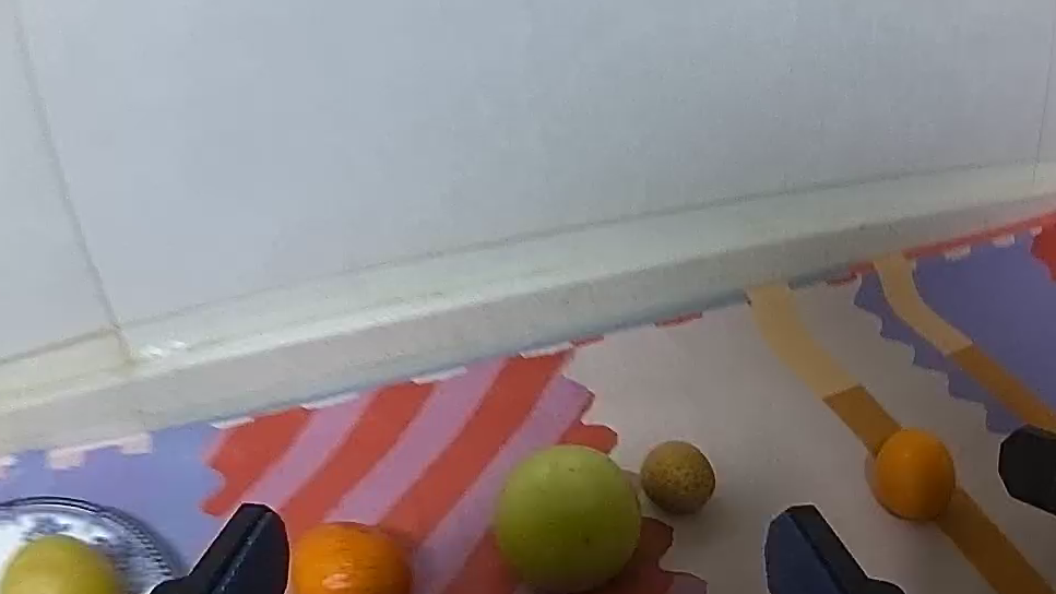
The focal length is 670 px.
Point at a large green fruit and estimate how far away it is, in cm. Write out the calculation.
Position in the image: (567, 507)
Opposite edges: (567, 446), (567, 592)
Apparent size = 592 - 446 = 146 px
Real size ≈ 4.8 cm
Distance = focal length * real size / apparent size = 670 * 4.8 / 146 = 22.0 cm
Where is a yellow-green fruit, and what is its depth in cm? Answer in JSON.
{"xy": [676, 473], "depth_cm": 23.4}
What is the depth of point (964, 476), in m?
0.234
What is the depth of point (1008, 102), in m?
0.341
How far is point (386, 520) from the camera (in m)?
0.252
